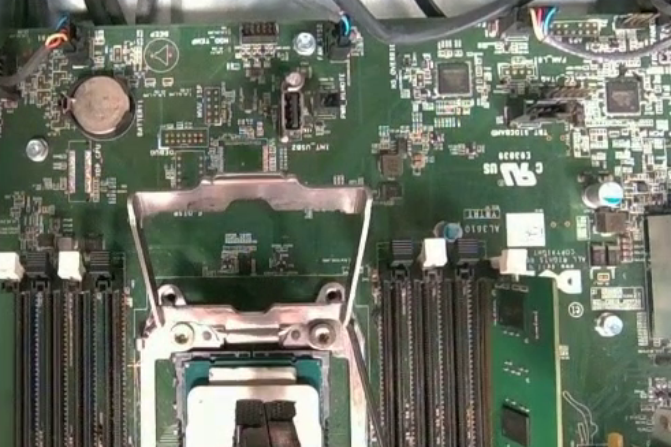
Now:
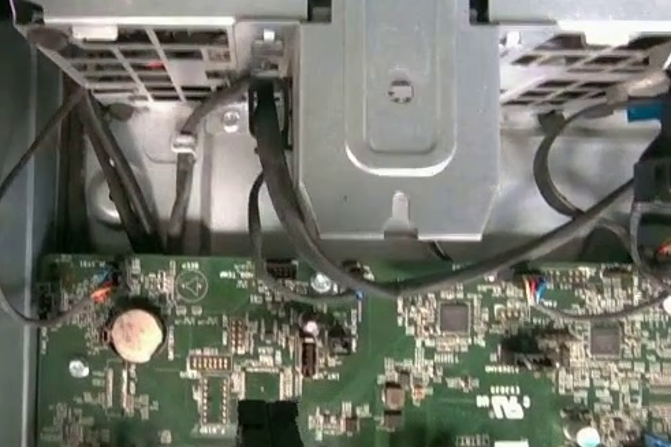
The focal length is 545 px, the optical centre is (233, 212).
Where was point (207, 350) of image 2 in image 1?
[180, 124]
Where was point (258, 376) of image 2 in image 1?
[238, 150]
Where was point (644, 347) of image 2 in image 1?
[666, 103]
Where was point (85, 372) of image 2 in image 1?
[44, 154]
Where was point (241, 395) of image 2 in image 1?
[218, 173]
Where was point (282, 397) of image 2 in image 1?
[265, 171]
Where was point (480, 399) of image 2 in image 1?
[487, 167]
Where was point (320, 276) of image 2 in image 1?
[303, 37]
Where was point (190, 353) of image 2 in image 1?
[161, 128]
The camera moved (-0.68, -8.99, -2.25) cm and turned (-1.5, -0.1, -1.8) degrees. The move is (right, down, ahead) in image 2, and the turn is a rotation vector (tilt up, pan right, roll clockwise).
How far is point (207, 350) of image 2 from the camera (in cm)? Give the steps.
In image 1: (180, 124)
Lens distortion: small
With the camera's turn undone = (180, 124) rotated by (1.5, 0.1, 1.8) degrees = (184, 108)
Shift in y = 108 - 350 = -242 px
Pixels from centre = 108 - 212 = -104 px
Depth = (focal length * move down - pixels from centre * move ahead) / shift = (545 * (-8.99) - (-104) * (-2.25)) / (-242) = (-4899.55 - 234) / (-242) = -5133.55 / (-242) = 21.2 cm
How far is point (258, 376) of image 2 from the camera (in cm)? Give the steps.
In image 1: (238, 150)
Lens distortion: small
With the camera's turn undone = (238, 150) rotated by (1.5, 0.1, 1.8) degrees = (241, 136)
Shift in y = 136 - 376 = -240 px
Pixels from centre = 136 - 212 = -76 px
Depth = (focal length * move down - pixels from centre * move ahead) / shift = (545 * (-8.99) - (-76) * (-2.25)) / (-240) = (-4899.55 - 171) / (-240) = -5070.55 / (-240) = 21.1 cm
